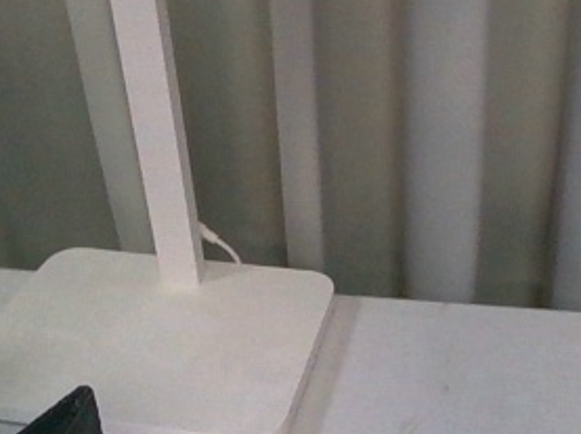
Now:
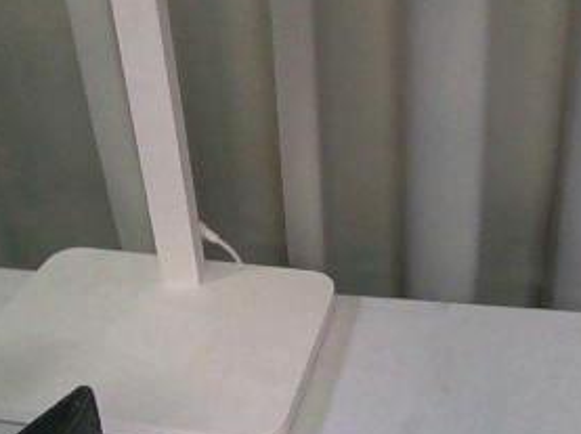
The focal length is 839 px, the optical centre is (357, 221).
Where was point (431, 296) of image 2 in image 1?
[430, 296]
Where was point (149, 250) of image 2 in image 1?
[149, 251]
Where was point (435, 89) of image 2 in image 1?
[434, 89]
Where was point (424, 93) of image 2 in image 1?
[423, 93]
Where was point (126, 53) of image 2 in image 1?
[126, 54]
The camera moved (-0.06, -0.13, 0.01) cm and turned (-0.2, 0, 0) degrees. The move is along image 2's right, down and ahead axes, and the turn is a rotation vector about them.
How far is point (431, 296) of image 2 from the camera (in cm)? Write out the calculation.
In image 1: (430, 296)
Lens distortion: small
Without the rotation = (430, 296) rotated by (0.2, 0, 0) degrees = (430, 293)
Disparity in y = 293 - 296 = -3 px, too small to triangulate
Depth ≈ 63.0 cm
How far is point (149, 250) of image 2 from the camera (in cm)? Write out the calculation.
In image 1: (149, 251)
Lens distortion: small
Without the rotation = (149, 251) rotated by (0.2, 0, 0) degrees = (149, 248)
Disparity in y = 248 - 250 = -2 px, too small to triangulate
Depth ≈ 64.5 cm
